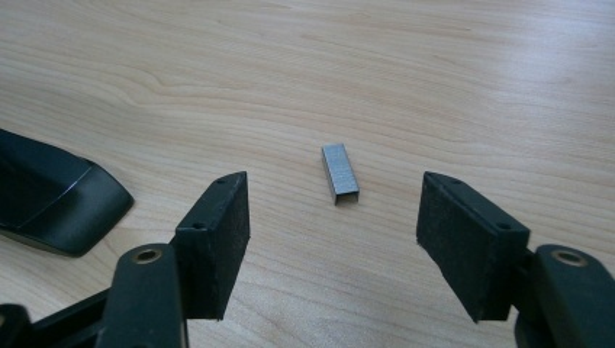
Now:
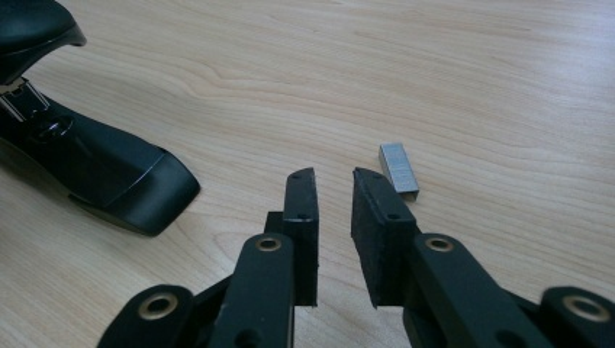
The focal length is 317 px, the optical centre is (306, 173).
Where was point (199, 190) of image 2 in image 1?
[132, 204]
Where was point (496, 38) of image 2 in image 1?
[439, 38]
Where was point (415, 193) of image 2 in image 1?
[356, 194]
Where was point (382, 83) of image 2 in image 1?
[327, 85]
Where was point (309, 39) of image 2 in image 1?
[256, 43]
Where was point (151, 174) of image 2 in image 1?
[75, 190]
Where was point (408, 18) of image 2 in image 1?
[355, 20]
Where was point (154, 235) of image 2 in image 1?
[79, 256]
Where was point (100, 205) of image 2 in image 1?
[14, 226]
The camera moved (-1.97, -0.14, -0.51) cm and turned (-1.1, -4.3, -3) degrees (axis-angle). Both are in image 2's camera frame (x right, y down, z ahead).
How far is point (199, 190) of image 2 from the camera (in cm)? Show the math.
Match in image 1: (132, 204)
Lens distortion: small
Corrected for the turn = (132, 204) rotated by (1.1, 4.3, 3) degrees = (161, 189)
Disparity in x = 161 - 199 = -38 px
Pixels from centre = 161 - 306 = -145 px
Depth = (focal length × move right - pixels from centre × move ahead) / disparity = (317 × (-1.97) - (-145) × (-0.51)) / (-38) = (-624.49 - 73.95) / (-38) = -698.44 / (-38) = 18.4 cm
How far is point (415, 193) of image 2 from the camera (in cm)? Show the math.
Match in image 1: (356, 194)
Lens distortion: small
Corrected for the turn = (356, 194) rotated by (1.1, 4.3, 3) degrees = (380, 191)
Disparity in x = 380 - 415 = -35 px
Pixels from centre = 380 - 306 = 74 px
Depth = (focal length × move right - pixels from centre × move ahead) / disparity = (317 × (-1.97) - 74 × (-0.51)) / (-35) = (-624.49 - (-37.74)) / (-35) = -586.75 / (-35) = 16.8 cm
